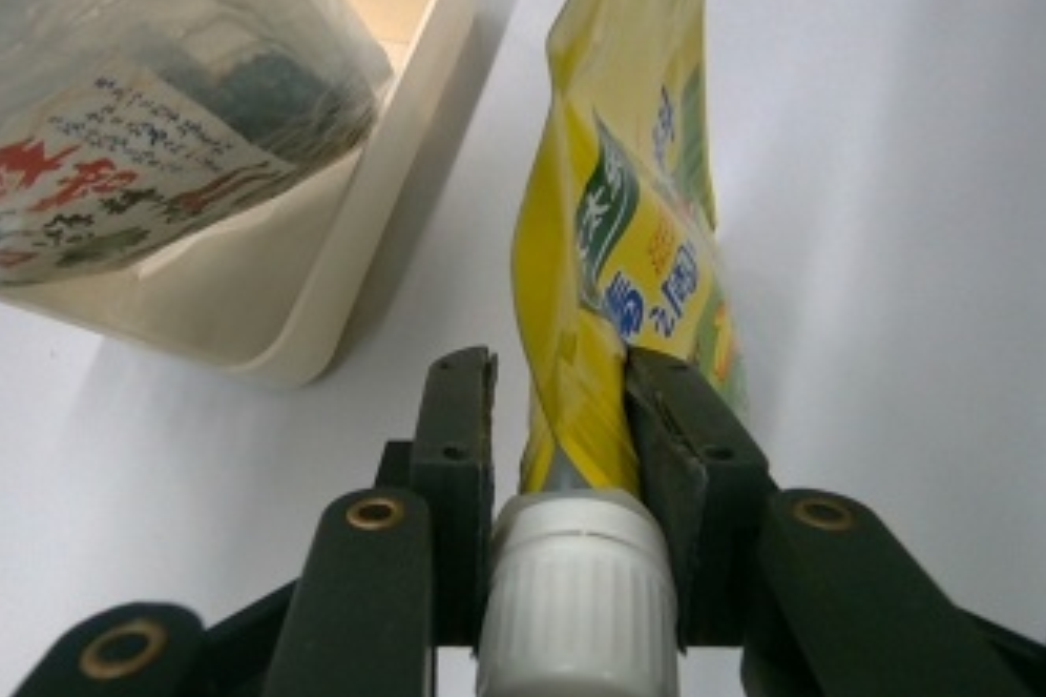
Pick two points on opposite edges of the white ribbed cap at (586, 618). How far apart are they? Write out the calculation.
True size ≈ 2.1 cm
Endpoints: (483, 618), (675, 618)
Apparent size = 675 - 483 = 192 px
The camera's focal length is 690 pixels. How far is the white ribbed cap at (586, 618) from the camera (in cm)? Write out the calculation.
Depth = focal length × true size / apparent size = 690 × 2.1 / 192 = 7.5 cm
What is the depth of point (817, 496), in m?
0.075
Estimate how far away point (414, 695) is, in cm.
5.2
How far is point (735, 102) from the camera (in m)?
0.288
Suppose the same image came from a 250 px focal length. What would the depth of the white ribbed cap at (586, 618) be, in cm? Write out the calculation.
Depth = focal length × true size / apparent size = 250 × 2.1 / 192 = 2.7 cm
